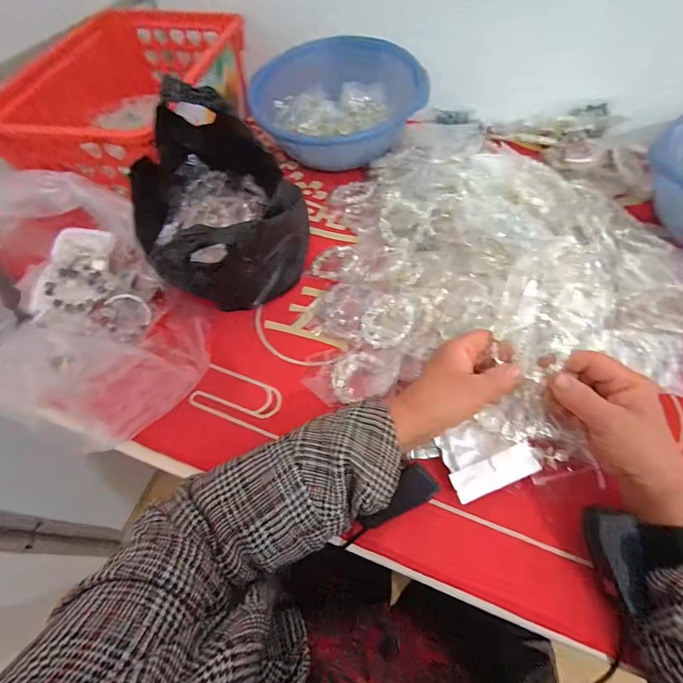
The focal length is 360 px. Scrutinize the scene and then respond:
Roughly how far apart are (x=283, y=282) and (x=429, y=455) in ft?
0.863

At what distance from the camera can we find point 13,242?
38.5cm

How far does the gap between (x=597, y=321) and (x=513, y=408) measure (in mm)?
140

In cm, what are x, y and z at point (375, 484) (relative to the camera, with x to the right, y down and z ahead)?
(2.5, 10.7, 26.7)

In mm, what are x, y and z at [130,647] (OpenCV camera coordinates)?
(-110, 160, 186)

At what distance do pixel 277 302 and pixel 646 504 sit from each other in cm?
40.3

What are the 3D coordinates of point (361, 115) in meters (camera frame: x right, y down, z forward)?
(0.031, -0.343, 0.539)

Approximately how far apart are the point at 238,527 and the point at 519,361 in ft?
0.882

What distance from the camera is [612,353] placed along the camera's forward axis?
381 mm

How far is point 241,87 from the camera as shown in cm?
59.8

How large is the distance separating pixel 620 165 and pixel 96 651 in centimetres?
74.5

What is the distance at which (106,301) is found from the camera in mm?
412

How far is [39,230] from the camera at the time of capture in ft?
1.345

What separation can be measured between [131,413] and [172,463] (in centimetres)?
7.9

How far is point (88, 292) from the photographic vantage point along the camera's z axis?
16.05 inches

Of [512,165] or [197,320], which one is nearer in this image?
[197,320]

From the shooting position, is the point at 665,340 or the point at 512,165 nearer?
the point at 665,340

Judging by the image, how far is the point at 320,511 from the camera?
26.8cm

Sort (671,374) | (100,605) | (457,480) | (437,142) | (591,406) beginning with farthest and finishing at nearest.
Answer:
1. (437,142)
2. (671,374)
3. (457,480)
4. (591,406)
5. (100,605)

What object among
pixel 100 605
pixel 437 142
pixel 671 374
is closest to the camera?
pixel 100 605

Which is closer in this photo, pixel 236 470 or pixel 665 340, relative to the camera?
pixel 236 470

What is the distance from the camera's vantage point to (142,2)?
2.013 ft

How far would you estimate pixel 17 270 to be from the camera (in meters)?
0.397
